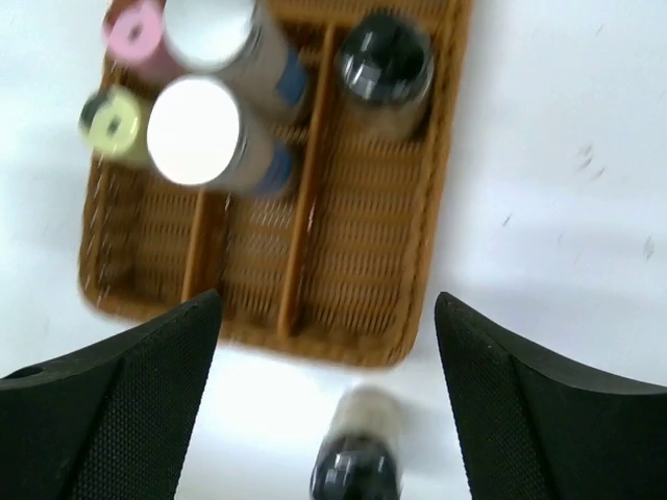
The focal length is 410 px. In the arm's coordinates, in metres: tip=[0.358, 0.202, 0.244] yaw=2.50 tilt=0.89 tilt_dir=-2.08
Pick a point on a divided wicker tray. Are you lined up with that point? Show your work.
Divided wicker tray: pixel (318, 271)
Spot straight below the gripper: (377, 269)
Error right in the image ~ -0.054 m
Error up in the image ~ -0.001 m
Image right, in the arm's axes = (cos(yaw), sin(yaw)) = (cos(2.50), sin(2.50)) = (-0.801, 0.598)
Image up, in the arm's axes = (-sin(yaw), cos(yaw)) = (-0.598, -0.801)
Move = error right * image right + error up * image up = -0.054 * (-0.801, 0.598) + (-0.001) * (-0.598, -0.801) = (0.044, -0.031) m
New position = tip + move = (0.358, 0.202) + (0.044, -0.031) = (0.402, 0.171) m
Distance to move = sqrt(0.044**2 + (-0.031)**2) = 0.054 m
Lined up (within 0.02 m)? 0.054 >= 0.02, so no
